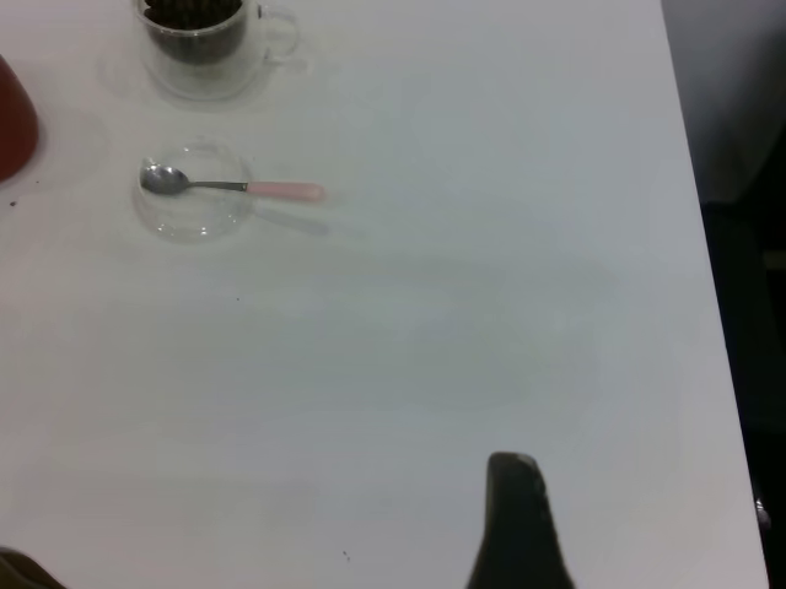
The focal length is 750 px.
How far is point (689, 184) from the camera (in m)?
0.588
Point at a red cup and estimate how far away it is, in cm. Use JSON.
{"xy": [17, 113], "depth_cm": 53.8}
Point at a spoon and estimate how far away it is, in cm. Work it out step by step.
Pixel: (165, 180)
Endpoints: (140, 177), (320, 200)
Size in pixels = √((320 − 140)² + (200 − 177)²) = 181 px
Physical size ≈ 13.4 cm
Depth = focal length × physical size / size in pixels = 750 × 13.4 / 181 = 55.5 cm
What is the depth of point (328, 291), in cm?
52.8
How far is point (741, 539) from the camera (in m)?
0.459
